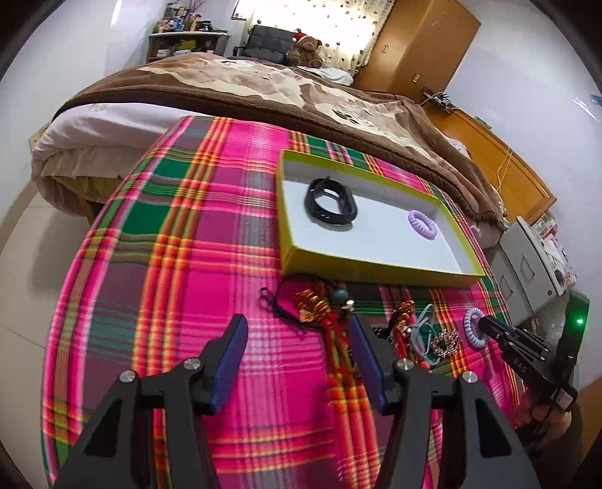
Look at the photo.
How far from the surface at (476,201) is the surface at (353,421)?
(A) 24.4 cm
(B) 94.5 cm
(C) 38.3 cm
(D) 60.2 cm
(B)
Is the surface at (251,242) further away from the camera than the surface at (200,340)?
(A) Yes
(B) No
(A)
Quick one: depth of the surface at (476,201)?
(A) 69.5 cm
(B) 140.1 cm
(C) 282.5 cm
(A)
